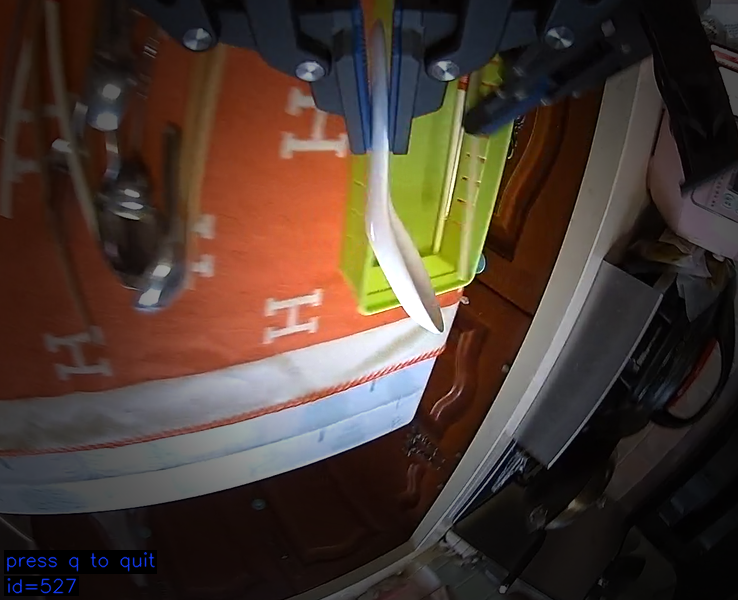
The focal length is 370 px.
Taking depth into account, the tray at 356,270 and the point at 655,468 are 112.4 centimeters apart.
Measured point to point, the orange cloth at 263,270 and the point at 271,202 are 5.0 centimeters apart.
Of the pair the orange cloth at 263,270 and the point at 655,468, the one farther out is the point at 655,468.
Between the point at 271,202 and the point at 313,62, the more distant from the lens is the point at 271,202.
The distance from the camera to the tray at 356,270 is 25.8 centimeters.
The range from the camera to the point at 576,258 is 35.9 centimeters.
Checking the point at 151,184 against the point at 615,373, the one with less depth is the point at 151,184.
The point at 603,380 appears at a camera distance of 41.2 centimeters.
